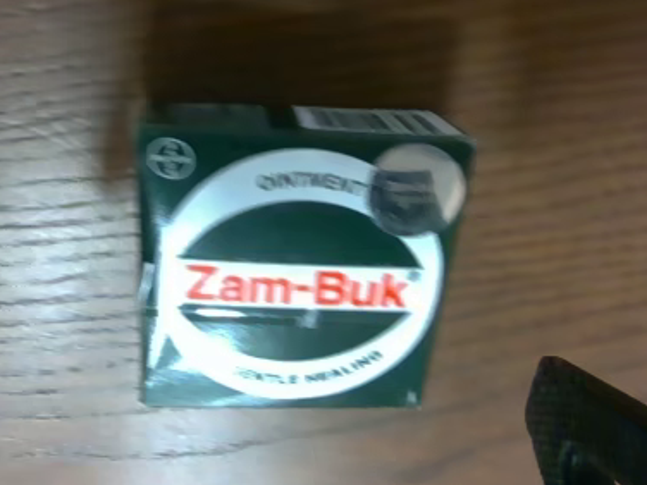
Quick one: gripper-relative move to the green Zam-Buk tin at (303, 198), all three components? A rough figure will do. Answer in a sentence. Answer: The arm brings its fingertips to the green Zam-Buk tin by translating the gripper 1 centimeter right, 3 centimeters up and 2 centimeters forward.
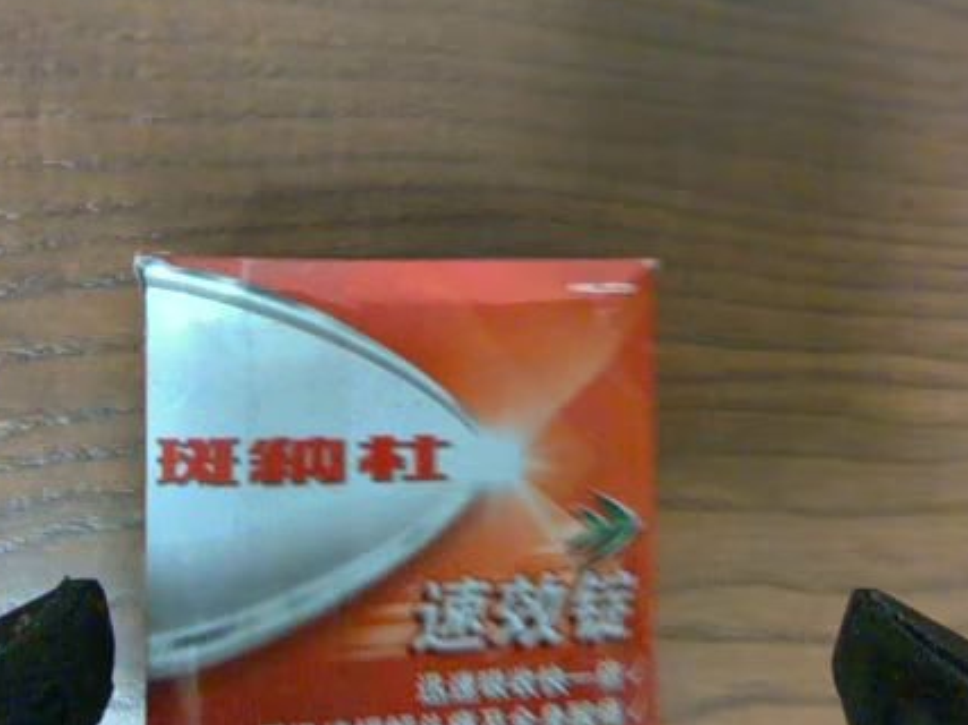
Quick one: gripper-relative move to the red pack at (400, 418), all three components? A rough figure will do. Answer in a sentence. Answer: The arm brings its fingertips to the red pack by translating the gripper 1 centimeter left, 3 centimeters up and 1 centimeter forward.
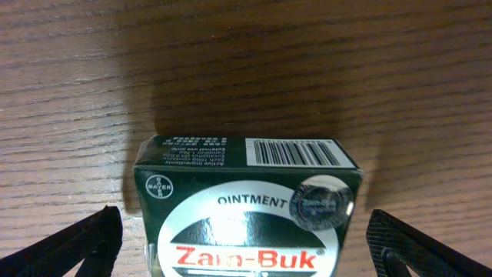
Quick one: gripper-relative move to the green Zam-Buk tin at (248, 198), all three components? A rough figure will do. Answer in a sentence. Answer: The arm brings its fingertips to the green Zam-Buk tin by translating the gripper 0 centimeters right, 3 centimeters up and 2 centimeters back.
